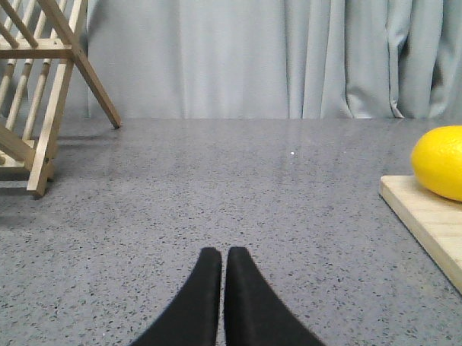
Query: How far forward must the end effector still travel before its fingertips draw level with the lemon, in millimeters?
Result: 195 mm
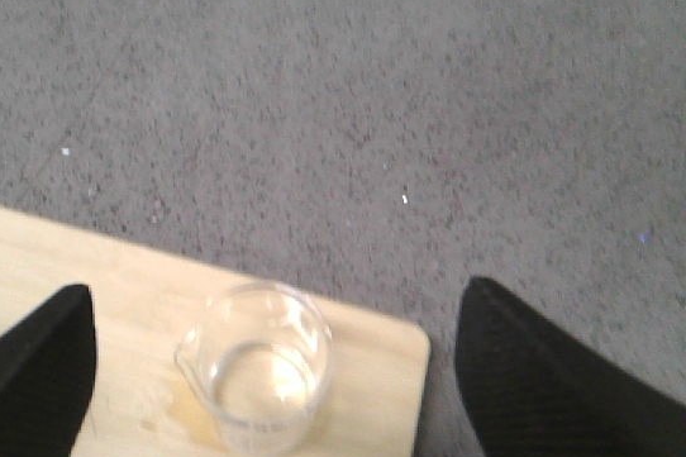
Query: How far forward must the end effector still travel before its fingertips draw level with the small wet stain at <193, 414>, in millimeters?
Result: 94 mm
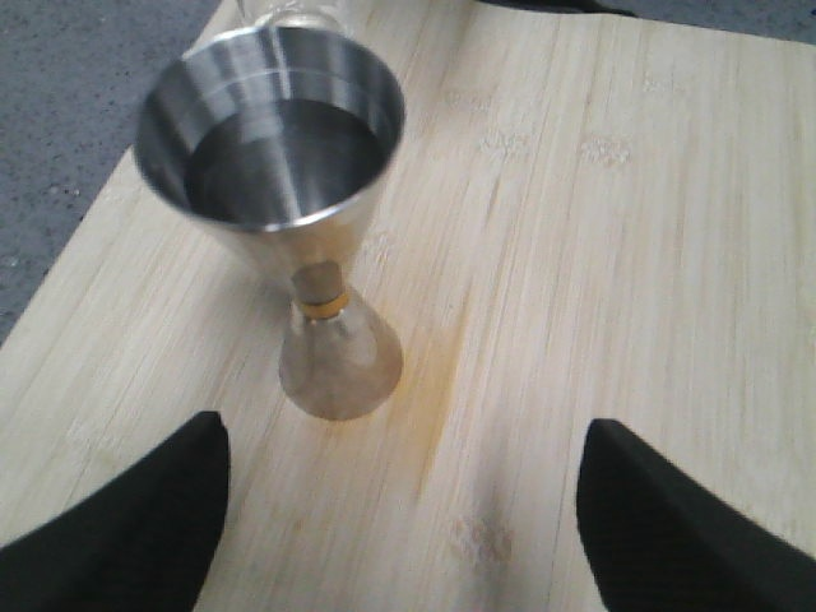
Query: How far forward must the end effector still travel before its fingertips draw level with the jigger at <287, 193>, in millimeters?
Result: 30 mm
